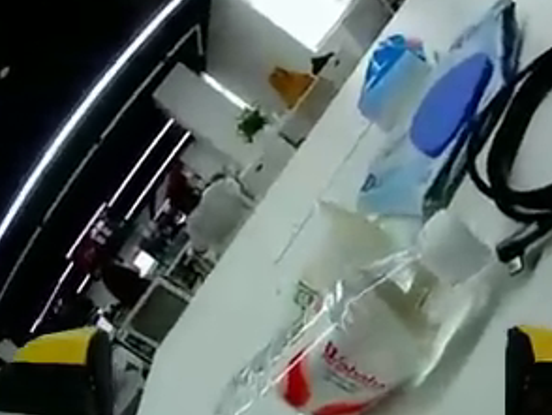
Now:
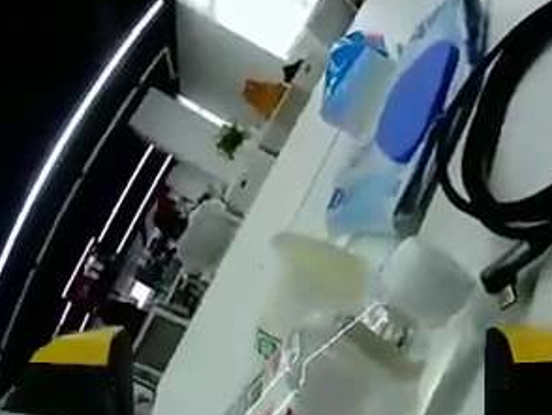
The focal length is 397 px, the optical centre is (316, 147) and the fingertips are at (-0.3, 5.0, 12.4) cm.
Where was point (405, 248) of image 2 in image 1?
[438, 218]
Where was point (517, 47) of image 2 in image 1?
[544, 70]
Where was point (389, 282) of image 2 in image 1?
[423, 242]
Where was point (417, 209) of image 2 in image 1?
[444, 196]
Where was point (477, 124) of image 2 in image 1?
[504, 128]
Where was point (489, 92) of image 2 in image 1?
[516, 104]
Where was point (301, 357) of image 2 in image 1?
[344, 298]
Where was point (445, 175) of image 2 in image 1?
[473, 166]
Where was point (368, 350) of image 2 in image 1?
[394, 307]
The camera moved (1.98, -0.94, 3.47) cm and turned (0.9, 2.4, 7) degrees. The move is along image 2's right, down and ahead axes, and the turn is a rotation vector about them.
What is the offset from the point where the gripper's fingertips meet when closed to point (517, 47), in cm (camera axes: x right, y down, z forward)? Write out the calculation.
Same point in image 1: (544, 70)
Lens distortion: too large to triangulate
Depth by eye ≈ 20.1 cm
Right of the camera ≈ 11.5 cm
Down from the camera ≈ -5.7 cm
From the fingertips = (right, down, depth) - fingertips = (11.5, -5.7, 20.1) - (-0.3, 5.0, 12.4) = (11.8, -10.7, 7.7) cm
Between the fingers? no
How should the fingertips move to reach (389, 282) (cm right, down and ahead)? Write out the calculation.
Same point in image 1: (423, 242)
Lens distortion: small
Without the rotation = (423, 242) rotated by (-0.9, -2.4, -7) degrees = (417, 235)
Disparity in y = 235 - 282 = -47 px
Pixels from centre = 235 - 147 = 88 px
Depth = (focal length × move down - pixels from centre × move ahead) / disparity = (397 × (-0.94) - 88 × 3.47) / (-47) = (-373.18 - 305.36) / (-47) = -678.54 / (-47) = 14.4 cm
Right of the camera ≈ 2.8 cm
Down from the camera ≈ 5.2 cm
From the fingertips = (right, down, depth) - fingertips = (2.8, 5.2, 14.4) - (-0.3, 5.0, 12.4) = (3.1, 0.2, 2.0) cm
Between the fingers? no
